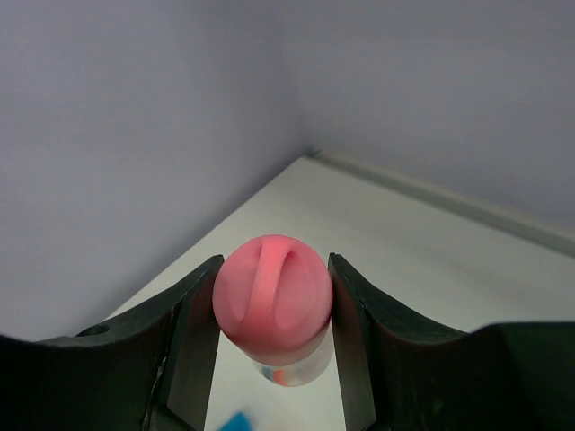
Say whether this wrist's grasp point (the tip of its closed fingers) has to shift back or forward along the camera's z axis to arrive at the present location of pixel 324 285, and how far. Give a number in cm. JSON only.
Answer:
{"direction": "back", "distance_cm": 2.7}

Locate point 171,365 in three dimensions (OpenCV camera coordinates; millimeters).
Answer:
(-27, 34, 81)

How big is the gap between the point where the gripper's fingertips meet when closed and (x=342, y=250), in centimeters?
36.7

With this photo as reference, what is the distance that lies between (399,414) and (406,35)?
45.9 cm

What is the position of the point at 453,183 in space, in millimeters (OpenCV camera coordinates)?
(241, -51, 520)

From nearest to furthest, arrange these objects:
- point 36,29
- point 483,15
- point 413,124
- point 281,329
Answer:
point 281,329
point 483,15
point 36,29
point 413,124

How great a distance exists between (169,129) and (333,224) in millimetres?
286

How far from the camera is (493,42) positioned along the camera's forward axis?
0.364 m

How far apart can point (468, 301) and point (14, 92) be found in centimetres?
56.3

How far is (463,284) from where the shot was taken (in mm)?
421

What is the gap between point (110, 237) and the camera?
0.526 meters

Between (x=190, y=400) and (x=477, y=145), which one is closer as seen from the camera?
(x=190, y=400)

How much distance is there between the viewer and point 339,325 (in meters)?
0.116

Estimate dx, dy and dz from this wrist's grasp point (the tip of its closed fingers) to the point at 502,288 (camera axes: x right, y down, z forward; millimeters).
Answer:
(250, 62, 254)

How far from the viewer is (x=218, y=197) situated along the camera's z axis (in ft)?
2.099

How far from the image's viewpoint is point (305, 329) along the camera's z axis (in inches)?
4.50

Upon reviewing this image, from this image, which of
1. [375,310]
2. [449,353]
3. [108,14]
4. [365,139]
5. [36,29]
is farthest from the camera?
[365,139]

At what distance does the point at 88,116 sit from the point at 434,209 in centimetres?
48.9

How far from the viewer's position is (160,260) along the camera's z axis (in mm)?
601

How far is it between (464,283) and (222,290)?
384mm

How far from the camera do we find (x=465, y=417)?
40mm

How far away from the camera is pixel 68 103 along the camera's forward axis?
429 millimetres

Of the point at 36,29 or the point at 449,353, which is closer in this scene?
the point at 449,353

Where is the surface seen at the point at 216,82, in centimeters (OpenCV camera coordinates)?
(-11.5, -21.4, 55.5)

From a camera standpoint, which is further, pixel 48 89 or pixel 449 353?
pixel 48 89

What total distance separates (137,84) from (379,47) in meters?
0.327

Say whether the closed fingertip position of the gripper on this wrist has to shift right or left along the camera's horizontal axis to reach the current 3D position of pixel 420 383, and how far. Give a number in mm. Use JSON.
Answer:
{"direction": "right", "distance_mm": 24}
